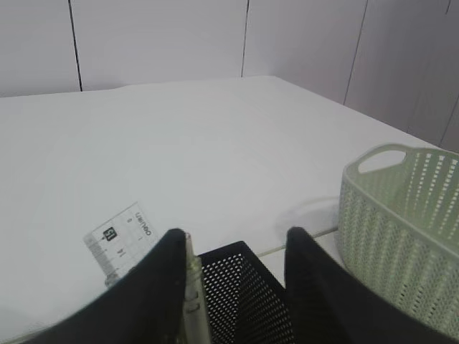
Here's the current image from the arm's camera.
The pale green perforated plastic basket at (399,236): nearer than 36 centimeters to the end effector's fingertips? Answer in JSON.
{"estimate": true}
